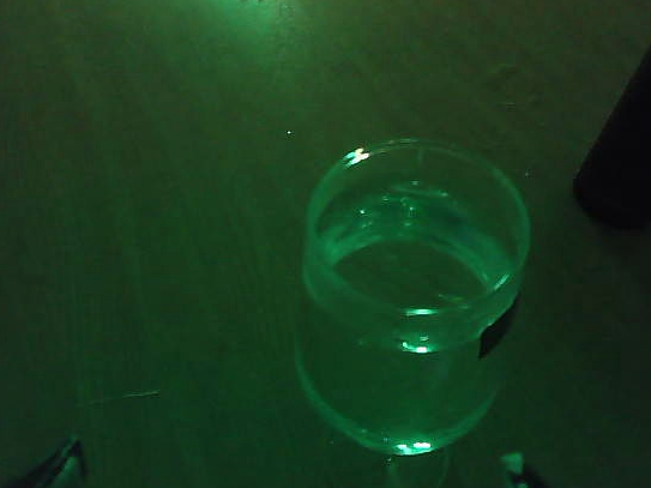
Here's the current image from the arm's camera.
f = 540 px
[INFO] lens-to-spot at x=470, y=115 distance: 47.9 centimeters
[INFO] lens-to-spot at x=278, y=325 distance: 37.5 centimeters
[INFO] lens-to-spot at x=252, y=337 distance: 37.1 centimeters
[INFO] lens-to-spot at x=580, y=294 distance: 37.2 centimeters
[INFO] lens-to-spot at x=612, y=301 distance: 36.7 centimeters
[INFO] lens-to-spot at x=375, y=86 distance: 51.0 centimeters
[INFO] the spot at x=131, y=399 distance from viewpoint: 35.3 centimeters
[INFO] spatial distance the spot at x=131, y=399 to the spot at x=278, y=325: 10.4 centimeters
